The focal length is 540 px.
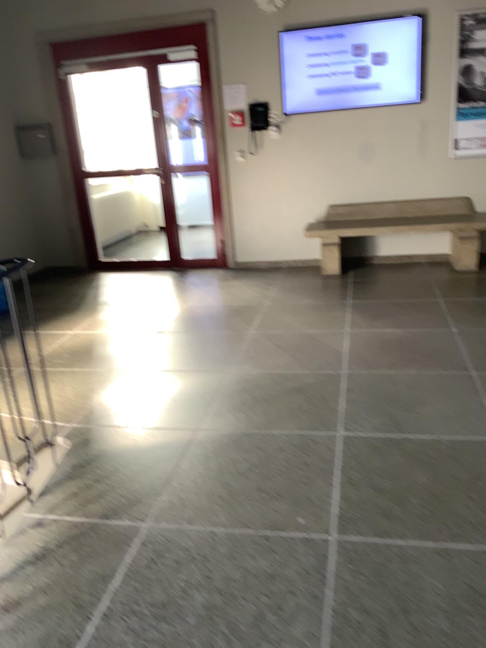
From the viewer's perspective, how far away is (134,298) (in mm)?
4898

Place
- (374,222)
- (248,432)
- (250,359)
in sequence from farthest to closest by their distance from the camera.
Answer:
(374,222) → (250,359) → (248,432)

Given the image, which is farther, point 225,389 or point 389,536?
point 225,389

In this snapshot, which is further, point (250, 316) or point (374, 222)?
point (374, 222)

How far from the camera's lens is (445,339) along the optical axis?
11.4 ft

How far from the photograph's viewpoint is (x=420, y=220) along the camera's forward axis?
4895mm

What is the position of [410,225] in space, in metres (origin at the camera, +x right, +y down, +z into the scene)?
(1.52, -0.89, 4.92)

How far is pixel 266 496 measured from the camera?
212 centimetres

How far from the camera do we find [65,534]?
6.55 ft

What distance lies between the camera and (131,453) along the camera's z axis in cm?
249

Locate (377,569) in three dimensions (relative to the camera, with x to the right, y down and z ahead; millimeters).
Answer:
(423, 785, 1706)

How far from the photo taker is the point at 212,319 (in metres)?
4.21

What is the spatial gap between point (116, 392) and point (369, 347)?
62.4 inches

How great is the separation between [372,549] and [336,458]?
55 centimetres

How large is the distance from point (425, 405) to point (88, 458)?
1646 millimetres

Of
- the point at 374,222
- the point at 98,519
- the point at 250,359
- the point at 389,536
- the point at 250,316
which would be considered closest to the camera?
the point at 389,536

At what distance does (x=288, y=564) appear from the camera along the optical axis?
176 centimetres

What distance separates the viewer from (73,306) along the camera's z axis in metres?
4.81

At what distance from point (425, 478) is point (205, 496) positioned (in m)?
0.88

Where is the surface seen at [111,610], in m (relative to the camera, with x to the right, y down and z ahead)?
(-0.41, 0.89, 1.66)

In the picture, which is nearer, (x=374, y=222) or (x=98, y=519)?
(x=98, y=519)

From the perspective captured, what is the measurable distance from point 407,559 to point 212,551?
647 mm

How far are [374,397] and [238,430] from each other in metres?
0.74
